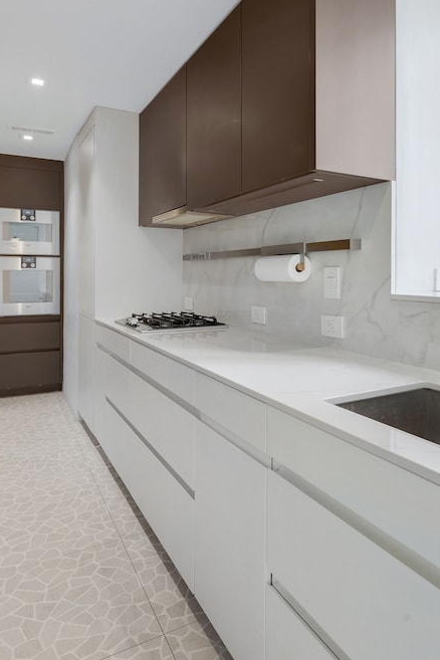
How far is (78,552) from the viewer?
7.36ft

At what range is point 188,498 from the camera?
6.05ft

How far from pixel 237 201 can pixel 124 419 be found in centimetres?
136

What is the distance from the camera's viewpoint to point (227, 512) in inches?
60.1

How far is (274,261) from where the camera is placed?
2097mm

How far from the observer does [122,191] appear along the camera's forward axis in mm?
3327

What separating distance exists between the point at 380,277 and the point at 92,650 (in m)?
1.56

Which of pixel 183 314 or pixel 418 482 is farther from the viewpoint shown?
pixel 183 314

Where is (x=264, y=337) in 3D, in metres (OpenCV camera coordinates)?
(0.22, 0.02, 2.37)

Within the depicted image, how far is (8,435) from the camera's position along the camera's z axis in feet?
12.3

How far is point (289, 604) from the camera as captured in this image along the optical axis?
1.24m

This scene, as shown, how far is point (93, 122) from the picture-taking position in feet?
10.7

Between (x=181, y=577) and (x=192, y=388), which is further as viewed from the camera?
(x=181, y=577)

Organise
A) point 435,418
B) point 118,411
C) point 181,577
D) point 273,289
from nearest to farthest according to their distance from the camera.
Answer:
point 435,418 < point 181,577 < point 273,289 < point 118,411

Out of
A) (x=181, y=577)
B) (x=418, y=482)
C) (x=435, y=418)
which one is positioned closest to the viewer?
(x=418, y=482)

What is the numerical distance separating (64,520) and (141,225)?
189 cm

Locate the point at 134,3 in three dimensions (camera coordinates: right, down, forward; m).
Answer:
(-0.37, -1.39, 1.91)

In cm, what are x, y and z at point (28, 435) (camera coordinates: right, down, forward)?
(-142, 76, 376)

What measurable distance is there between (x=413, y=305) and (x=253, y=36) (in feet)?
3.92

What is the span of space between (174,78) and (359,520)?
2.50 meters

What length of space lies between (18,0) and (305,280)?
1717mm

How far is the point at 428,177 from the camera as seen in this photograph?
1.70m

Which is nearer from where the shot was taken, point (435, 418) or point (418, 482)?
point (418, 482)
